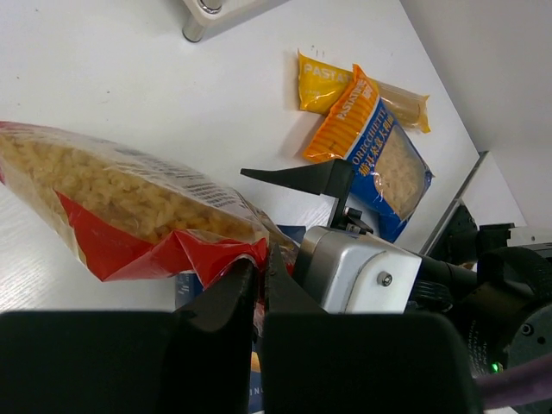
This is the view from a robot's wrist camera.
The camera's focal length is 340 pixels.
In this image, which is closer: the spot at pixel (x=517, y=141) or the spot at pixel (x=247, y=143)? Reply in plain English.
Between the spot at pixel (x=247, y=143) and the spot at pixel (x=517, y=141), the nearer to the camera turns out to be the spot at pixel (x=247, y=143).
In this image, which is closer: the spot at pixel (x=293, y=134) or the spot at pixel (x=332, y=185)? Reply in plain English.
Between the spot at pixel (x=332, y=185) and the spot at pixel (x=293, y=134), the nearer to the camera turns out to be the spot at pixel (x=332, y=185).
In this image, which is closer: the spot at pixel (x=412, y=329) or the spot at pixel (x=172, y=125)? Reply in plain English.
Between the spot at pixel (x=172, y=125) and the spot at pixel (x=412, y=329), the nearer to the camera turns out to be the spot at pixel (x=412, y=329).
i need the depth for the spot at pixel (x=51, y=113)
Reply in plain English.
As far as I can tell, the spot at pixel (x=51, y=113) is 0.345 m from the camera.
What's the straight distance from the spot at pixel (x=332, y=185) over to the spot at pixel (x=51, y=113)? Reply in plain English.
As the crow flies, the spot at pixel (x=332, y=185) to the spot at pixel (x=51, y=113) is 0.319 m.
